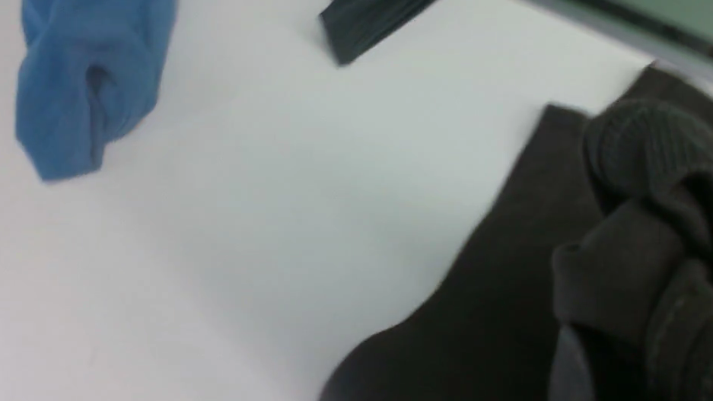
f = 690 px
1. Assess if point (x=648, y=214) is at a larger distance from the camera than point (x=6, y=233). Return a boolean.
false
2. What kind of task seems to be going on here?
Handling or folding cloth
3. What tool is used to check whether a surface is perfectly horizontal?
A spirit level
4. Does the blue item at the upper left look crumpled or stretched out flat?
Crumpled
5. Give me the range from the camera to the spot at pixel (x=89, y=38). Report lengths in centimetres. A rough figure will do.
48
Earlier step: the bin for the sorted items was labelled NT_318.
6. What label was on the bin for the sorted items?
The bin was labelled NT_318.
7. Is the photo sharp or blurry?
Somewhat blurry
